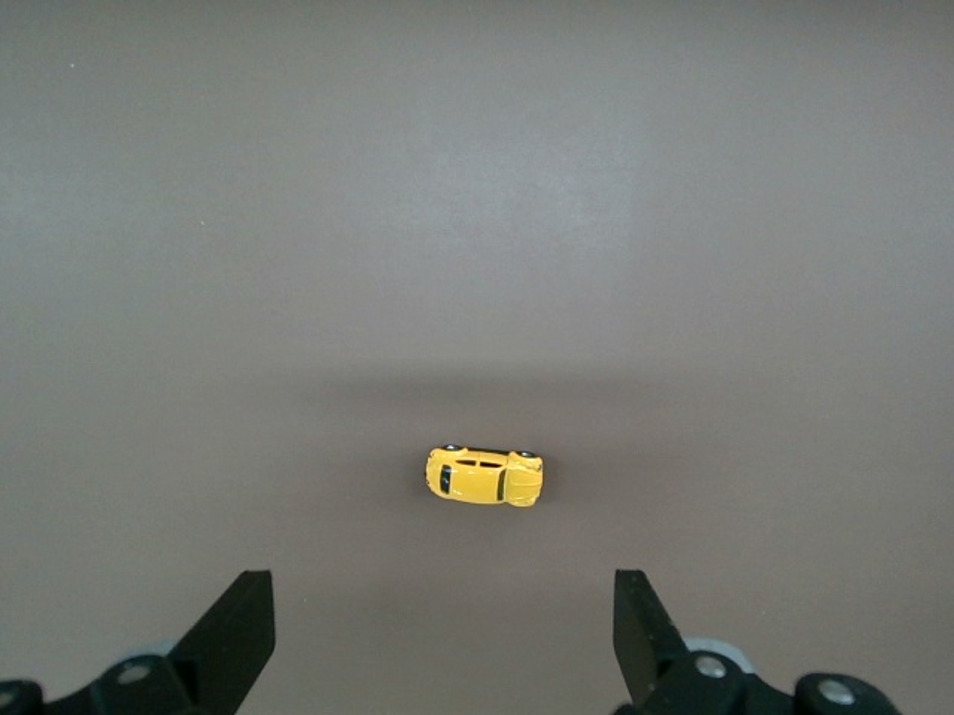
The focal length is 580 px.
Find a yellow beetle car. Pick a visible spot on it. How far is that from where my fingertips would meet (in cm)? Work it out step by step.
Where the fingertips would meet: at (445, 582), depth ≈ 16.4 cm
Yellow beetle car: at (471, 475), depth ≈ 50.6 cm
Ahead = object depth - fingertip depth = 50.6 - 16.4 = 34.2 cm
Right of the fingertips ≈ 0.2 cm
Down from the fingertips ≈ 3.6 cm
Straight-line distance = sqrt(ahead^2 + right^2 + down^2) = sqrt(34.2^2 + 0.2^2 + 3.6^2) = 34.4 cm
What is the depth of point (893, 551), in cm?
53.9
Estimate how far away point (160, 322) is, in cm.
52.9
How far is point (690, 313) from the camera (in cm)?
51.3
